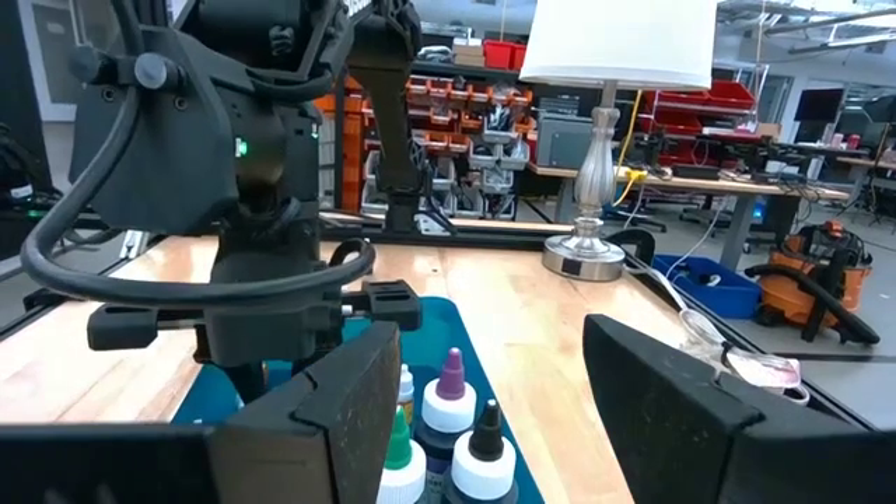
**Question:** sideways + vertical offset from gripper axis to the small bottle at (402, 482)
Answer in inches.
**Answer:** 1.1 left, 3.7 down

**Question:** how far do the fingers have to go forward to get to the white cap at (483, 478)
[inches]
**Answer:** 1.9

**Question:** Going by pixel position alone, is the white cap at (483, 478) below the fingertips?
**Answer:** yes

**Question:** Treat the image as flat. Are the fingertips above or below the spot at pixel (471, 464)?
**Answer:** above

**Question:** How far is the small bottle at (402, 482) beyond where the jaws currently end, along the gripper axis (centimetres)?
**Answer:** 4.2

